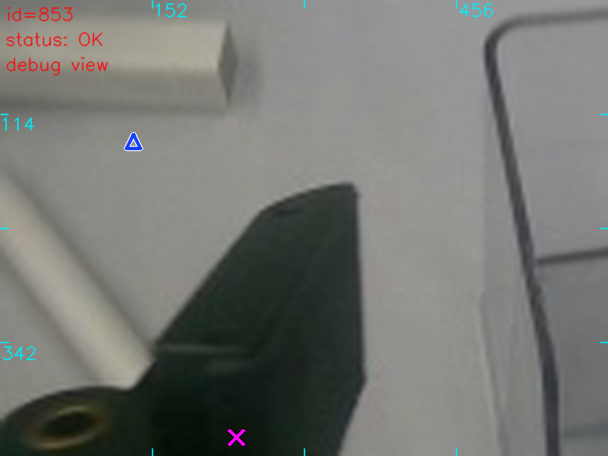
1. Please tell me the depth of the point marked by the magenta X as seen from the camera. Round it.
Seen from the camera, the point marked by the magenta X lies at a depth of 0.07 meters.
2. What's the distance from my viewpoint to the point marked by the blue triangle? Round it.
The point marked by the blue triangle is at a depth of 0.27 meters.
